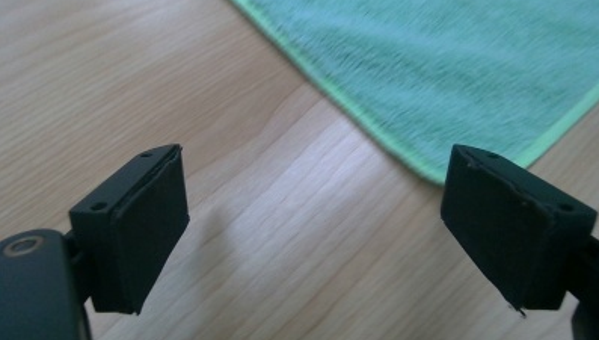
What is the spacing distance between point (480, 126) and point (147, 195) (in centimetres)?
12.9

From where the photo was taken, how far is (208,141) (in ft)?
0.434

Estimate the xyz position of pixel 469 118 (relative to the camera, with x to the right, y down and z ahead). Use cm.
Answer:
(7.2, -2.2, 13.8)

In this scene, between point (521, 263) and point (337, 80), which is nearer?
point (521, 263)

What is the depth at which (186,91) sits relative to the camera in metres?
0.142

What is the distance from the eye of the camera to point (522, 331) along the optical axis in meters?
0.106

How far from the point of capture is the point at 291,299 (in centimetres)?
10.9

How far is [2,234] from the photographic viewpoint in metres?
0.116

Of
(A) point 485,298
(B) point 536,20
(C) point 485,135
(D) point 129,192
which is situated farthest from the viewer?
(B) point 536,20

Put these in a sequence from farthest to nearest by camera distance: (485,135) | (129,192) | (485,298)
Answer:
1. (485,135)
2. (485,298)
3. (129,192)

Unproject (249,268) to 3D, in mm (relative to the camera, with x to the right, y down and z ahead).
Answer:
(-17, 34, 113)

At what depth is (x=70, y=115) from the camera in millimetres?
136

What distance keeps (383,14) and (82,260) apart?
0.526 ft

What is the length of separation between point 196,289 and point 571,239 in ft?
0.336

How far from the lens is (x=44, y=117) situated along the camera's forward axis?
5.33 inches

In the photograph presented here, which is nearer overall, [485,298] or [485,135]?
[485,298]

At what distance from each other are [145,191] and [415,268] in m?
0.090

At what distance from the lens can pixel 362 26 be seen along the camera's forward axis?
6.21 inches

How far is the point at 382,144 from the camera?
132 millimetres

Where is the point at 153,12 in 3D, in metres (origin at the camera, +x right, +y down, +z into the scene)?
(-0.073, -0.078, 0.160)

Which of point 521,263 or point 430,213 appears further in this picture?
point 430,213

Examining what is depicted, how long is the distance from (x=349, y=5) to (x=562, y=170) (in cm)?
11.9

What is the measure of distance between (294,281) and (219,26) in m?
0.122
